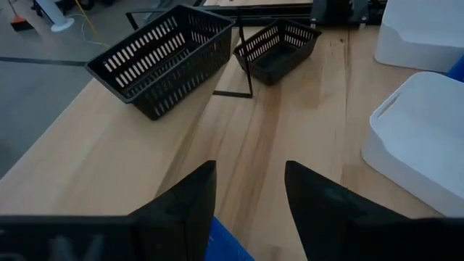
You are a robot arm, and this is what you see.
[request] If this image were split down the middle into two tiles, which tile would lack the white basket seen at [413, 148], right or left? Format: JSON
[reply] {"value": "left"}
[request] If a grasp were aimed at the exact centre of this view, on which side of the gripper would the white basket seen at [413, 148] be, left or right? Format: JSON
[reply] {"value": "right"}
